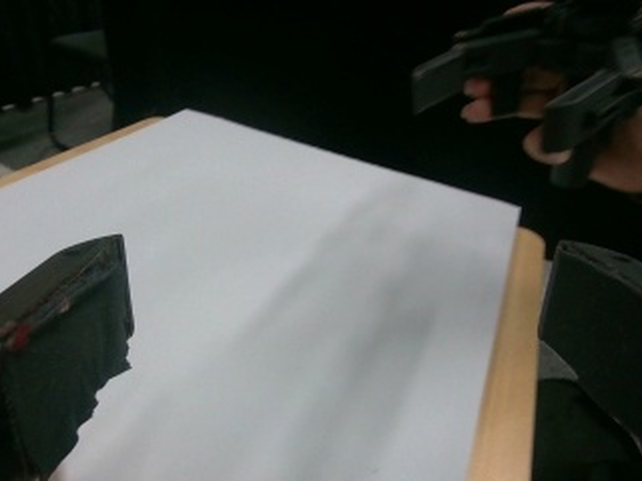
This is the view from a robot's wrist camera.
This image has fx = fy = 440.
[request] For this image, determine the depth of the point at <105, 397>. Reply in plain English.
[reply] The depth of the point at <105, 397> is 26.8 centimeters.
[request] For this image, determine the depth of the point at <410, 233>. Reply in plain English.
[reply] The depth of the point at <410, 233> is 47.2 centimeters.
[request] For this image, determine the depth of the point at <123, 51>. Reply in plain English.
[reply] The depth of the point at <123, 51> is 137.8 centimeters.
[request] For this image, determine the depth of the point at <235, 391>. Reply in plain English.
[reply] The depth of the point at <235, 391> is 28.7 centimeters.
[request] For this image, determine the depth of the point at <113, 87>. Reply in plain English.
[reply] The depth of the point at <113, 87> is 143.4 centimeters.
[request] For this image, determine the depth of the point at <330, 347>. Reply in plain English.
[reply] The depth of the point at <330, 347> is 32.9 centimeters.
